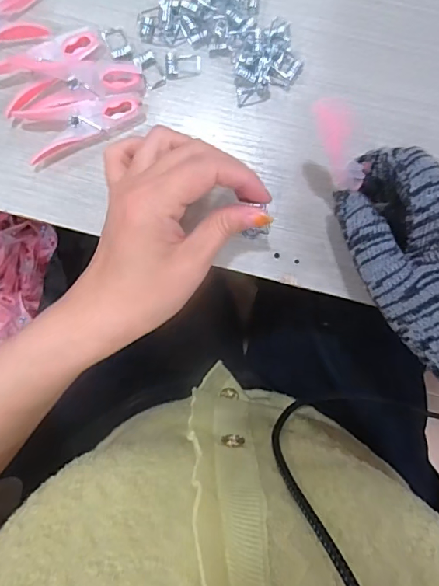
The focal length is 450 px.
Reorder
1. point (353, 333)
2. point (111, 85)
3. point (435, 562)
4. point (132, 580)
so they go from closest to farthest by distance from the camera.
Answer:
point (132, 580) < point (435, 562) < point (111, 85) < point (353, 333)

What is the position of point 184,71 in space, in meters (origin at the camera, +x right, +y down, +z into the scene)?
(-0.023, -0.148, 0.289)

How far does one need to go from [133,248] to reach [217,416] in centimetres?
15.3

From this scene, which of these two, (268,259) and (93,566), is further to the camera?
(268,259)

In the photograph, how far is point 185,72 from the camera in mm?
290

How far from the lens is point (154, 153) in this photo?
254 millimetres

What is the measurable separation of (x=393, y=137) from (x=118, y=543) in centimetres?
27.5

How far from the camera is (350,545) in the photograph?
216mm

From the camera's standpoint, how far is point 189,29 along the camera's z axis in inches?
11.21

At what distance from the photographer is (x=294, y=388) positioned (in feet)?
1.433

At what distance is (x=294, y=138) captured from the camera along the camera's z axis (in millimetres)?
291

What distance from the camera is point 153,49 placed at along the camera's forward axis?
28.6 cm

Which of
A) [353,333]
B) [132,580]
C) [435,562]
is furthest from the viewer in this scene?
[353,333]

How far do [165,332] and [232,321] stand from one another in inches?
2.78

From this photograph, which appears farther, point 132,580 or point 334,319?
point 334,319

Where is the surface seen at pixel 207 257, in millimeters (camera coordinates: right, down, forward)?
(-7, -20, 251)

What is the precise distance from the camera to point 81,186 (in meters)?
0.297

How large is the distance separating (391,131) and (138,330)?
205 mm

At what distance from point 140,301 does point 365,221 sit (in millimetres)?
128

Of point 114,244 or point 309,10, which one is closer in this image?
point 114,244

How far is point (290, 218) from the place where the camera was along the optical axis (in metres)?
0.294

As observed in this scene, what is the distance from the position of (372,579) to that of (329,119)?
0.250m

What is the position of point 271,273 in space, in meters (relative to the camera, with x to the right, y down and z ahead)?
(0.034, -0.013, 0.293)
